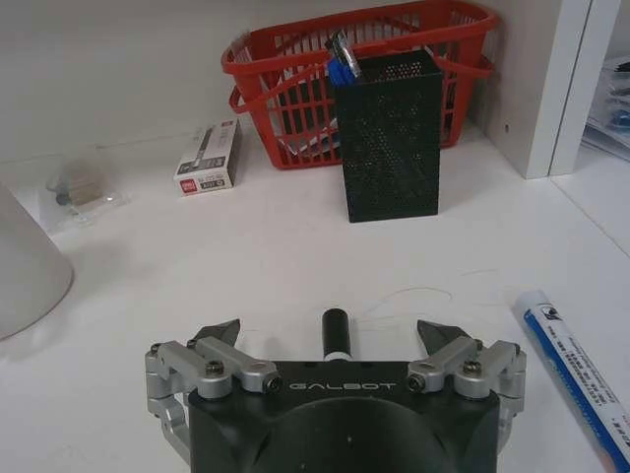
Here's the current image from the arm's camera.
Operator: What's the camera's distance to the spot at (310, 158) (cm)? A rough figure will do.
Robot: The camera is 39 cm from the spot at (310, 158).
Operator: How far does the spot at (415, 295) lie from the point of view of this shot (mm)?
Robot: Looks like 241 mm.
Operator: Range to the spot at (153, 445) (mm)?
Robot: Close to 191 mm.
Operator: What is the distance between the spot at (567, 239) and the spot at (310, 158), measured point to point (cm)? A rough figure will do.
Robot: 23 cm or so.
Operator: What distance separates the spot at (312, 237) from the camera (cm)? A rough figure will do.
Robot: About 30 cm.
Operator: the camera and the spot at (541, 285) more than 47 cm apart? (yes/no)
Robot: no
